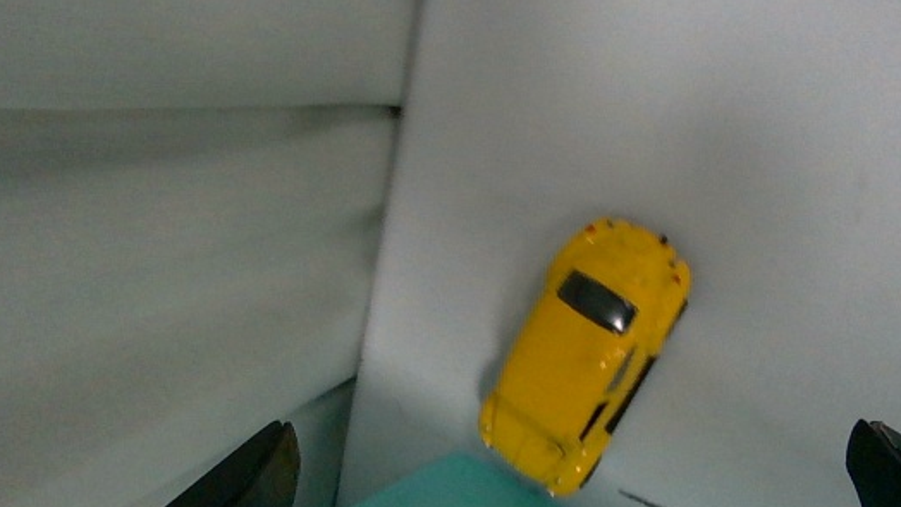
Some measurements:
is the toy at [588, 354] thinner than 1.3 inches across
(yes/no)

no

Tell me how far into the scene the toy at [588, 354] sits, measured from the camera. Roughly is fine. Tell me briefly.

Maybe 8 inches.

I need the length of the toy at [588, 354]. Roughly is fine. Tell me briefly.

Best guess, 4 inches.

